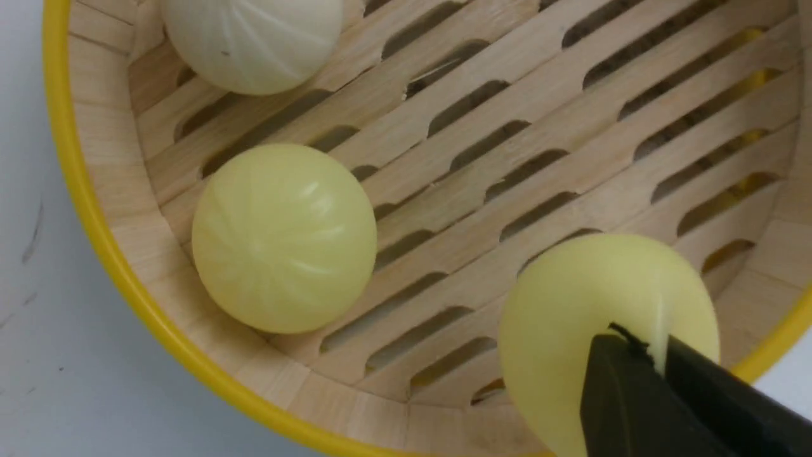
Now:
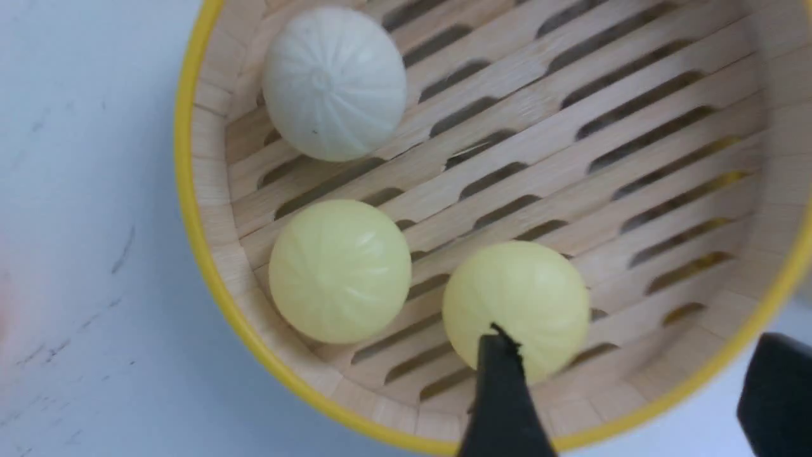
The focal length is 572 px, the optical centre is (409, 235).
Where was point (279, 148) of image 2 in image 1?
[196, 88]
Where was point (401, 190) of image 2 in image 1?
[355, 128]
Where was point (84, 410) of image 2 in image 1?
[16, 427]
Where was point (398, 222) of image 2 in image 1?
[356, 169]
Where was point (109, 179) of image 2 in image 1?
[5, 151]
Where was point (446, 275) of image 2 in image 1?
[426, 232]
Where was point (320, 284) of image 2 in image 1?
[255, 256]
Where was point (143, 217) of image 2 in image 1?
[51, 193]
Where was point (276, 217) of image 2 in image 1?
[203, 175]
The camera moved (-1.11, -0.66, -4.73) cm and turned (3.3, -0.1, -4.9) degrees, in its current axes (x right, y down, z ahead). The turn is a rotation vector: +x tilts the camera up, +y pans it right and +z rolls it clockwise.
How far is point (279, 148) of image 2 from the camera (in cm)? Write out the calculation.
Match in image 1: (196, 88)
Lens distortion: small
Without the rotation = (196, 88) rotated by (-3.3, 0.1, 4.9) degrees = (212, 105)
Disparity in x = 212 - 279 = -67 px
Pixels from centre = 212 - 409 = -197 px
Depth = (focal length * move right - pixels from centre * move ahead) / disparity = (572 * (-1.11) - (-197) * (-4.73)) / (-67) = (-634.92 - 931.81) / (-67) = -1566.73 / (-67) = 23.4 cm
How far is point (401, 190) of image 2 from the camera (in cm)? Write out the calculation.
Match in image 1: (355, 128)
Lens distortion: small
Without the rotation = (355, 128) rotated by (-3.3, 0.1, 4.9) degrees = (364, 158)
Disparity in x = 364 - 401 = -37 px
Pixels from centre = 364 - 409 = -45 px
Depth = (focal length * move right - pixels from centre * move ahead) / disparity = (572 * (-1.11) - (-45) * (-4.73)) / (-37) = (-634.92 - 212.85) / (-37) = -847.77 / (-37) = 22.9 cm
